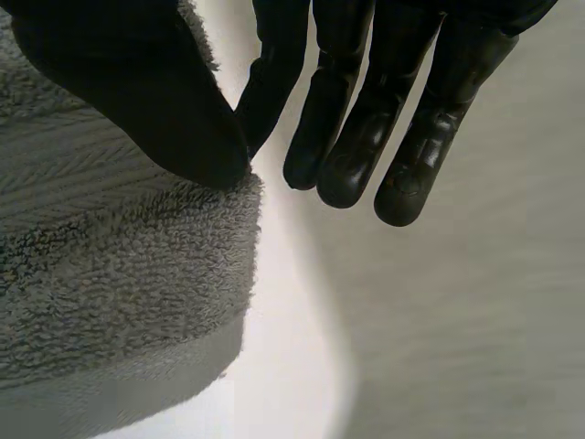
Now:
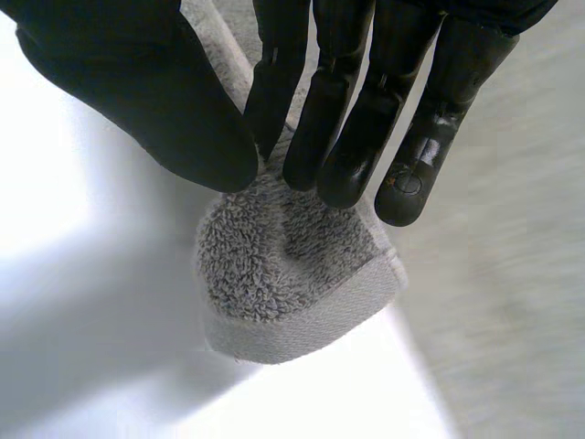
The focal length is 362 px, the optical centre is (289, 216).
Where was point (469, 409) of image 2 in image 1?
[349, 308]
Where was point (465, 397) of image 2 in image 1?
[347, 299]
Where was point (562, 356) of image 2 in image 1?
[424, 270]
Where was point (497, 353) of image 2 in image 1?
[377, 266]
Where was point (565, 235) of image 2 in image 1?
[446, 171]
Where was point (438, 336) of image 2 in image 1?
[333, 249]
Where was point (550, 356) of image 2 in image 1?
[416, 269]
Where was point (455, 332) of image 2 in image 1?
[347, 247]
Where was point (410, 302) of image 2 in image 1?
[314, 218]
